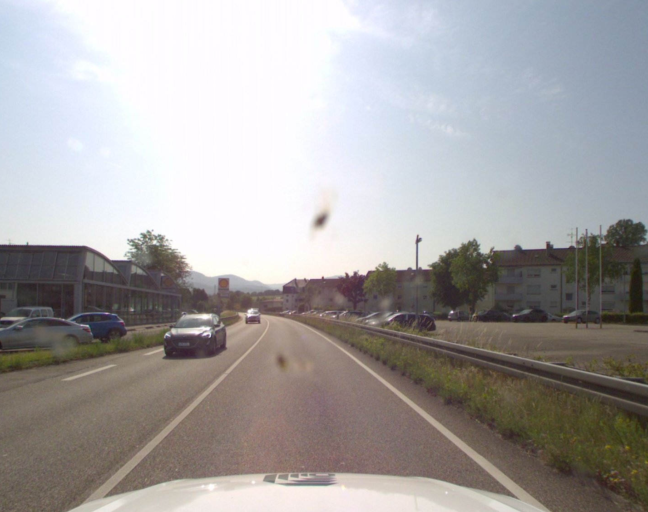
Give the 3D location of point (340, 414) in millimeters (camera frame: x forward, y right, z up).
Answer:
(6258, 225, -2293)

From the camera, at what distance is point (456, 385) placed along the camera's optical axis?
7.22 metres

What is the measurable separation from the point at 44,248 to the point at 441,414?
37804 millimetres

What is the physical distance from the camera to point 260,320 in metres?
52.7

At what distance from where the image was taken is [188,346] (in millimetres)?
15772

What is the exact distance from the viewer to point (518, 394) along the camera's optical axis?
585 cm

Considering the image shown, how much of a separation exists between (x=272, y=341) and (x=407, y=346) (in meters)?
10.5

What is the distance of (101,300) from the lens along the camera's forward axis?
37.8 m

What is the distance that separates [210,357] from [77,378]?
500cm

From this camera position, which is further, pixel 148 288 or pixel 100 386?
pixel 148 288

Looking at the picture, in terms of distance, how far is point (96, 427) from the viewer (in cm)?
562

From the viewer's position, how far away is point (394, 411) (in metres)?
6.50

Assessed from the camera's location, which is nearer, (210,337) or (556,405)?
(556,405)

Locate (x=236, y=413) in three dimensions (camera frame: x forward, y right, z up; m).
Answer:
(6.41, -1.34, -2.37)

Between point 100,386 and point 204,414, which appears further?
point 100,386

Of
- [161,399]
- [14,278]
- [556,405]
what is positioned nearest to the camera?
[556,405]

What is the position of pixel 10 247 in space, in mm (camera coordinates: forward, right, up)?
(34493, -25693, 710)

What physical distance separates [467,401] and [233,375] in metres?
6.03

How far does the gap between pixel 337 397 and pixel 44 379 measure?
782 centimetres

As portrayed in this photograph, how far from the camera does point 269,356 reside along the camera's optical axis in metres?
14.6

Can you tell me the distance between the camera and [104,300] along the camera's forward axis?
1492 inches

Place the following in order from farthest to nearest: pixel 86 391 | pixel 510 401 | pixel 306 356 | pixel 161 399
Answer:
1. pixel 306 356
2. pixel 86 391
3. pixel 161 399
4. pixel 510 401

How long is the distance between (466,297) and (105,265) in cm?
6195
